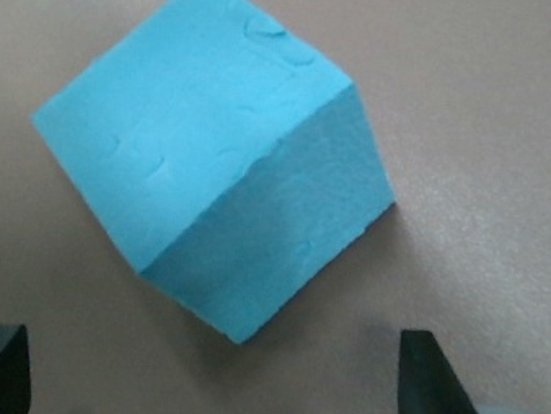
[request] What's the grasp width for the block at (212, 139)? Reply in plain English.
[reply] It's about 0.061 m across.
[request] Depth of the block at (212, 139) from the viewer? Reply in plain English.
[reply] 0.140 m.
